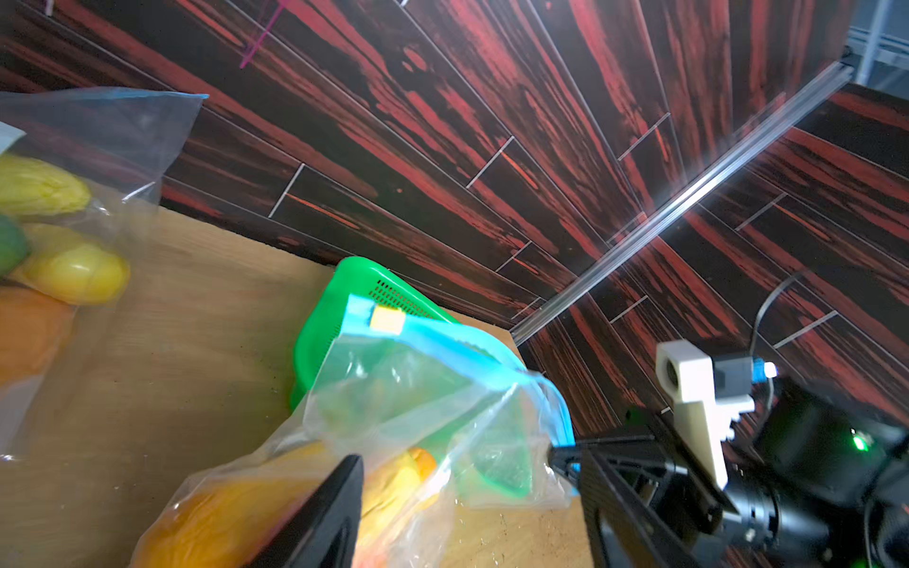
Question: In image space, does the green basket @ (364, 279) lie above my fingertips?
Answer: yes

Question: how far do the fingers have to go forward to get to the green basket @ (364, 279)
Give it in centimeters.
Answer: 38.2 centimeters

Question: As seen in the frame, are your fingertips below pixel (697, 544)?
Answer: no

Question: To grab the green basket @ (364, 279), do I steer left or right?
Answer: left

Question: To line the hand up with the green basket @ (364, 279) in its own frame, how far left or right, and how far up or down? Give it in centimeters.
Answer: 15.6 centimeters to the left, 12.2 centimeters down

